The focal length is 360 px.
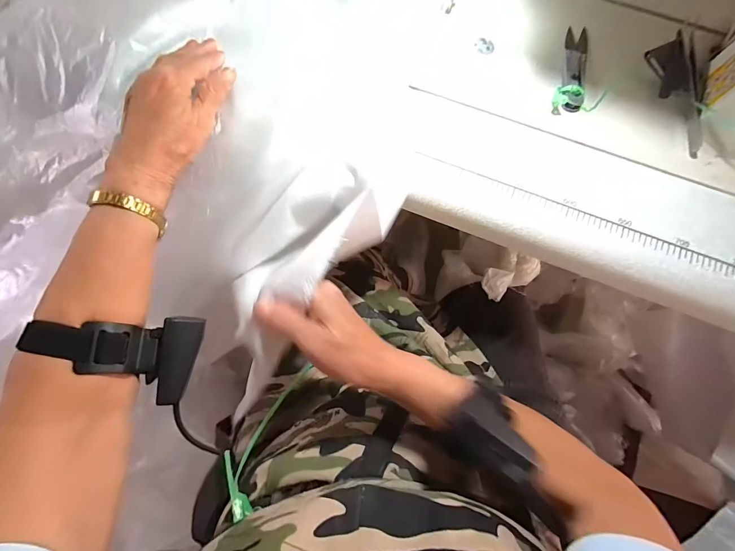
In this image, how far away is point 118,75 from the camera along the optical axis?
350 mm

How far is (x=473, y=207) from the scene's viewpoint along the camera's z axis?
1.076 feet

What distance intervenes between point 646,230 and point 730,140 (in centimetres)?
10.3

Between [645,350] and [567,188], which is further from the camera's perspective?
[645,350]

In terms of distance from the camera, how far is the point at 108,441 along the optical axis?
0.763ft

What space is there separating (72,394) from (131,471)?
432 mm

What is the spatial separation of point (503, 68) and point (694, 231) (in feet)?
0.750

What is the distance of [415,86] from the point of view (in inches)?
13.43

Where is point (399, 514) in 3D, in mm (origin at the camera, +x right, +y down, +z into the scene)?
(20, 149, 222)

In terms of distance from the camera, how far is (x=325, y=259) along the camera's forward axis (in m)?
0.270

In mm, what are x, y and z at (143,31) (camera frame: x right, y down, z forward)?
(-217, -236, 345)

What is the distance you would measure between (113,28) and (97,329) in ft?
0.963

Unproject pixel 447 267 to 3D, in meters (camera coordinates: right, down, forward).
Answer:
(0.184, -0.018, 0.822)

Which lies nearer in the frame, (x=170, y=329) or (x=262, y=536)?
(x=262, y=536)

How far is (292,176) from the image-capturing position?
32.4cm

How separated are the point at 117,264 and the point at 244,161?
5.23 inches

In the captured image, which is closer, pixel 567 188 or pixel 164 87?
pixel 164 87

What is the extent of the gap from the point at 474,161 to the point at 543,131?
75mm

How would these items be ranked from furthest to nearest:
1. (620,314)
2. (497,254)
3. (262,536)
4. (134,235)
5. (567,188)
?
1. (620,314)
2. (497,254)
3. (567,188)
4. (134,235)
5. (262,536)

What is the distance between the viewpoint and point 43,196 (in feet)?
1.228

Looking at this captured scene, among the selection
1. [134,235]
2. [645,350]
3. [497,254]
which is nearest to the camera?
[134,235]

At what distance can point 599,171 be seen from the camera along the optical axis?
321 millimetres

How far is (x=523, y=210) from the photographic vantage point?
32.0cm
